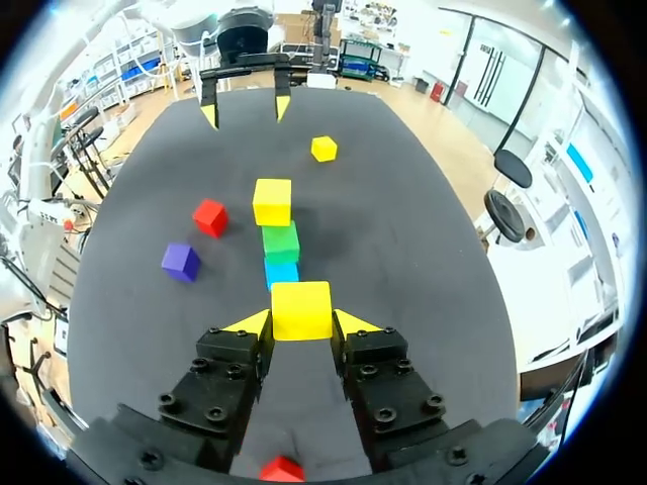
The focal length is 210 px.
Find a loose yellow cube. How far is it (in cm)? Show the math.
Position in the image: (324, 149)
Edge pixels: (310, 149), (338, 149)
Apparent size = 338 - 310 = 28 px
Real size ≈ 4.5 cm
Depth = focal length × real size / apparent size = 210 × 4.5 / 28 = 33.8 cm
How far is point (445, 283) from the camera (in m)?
0.238
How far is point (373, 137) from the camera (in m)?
0.403
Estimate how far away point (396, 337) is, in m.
0.070
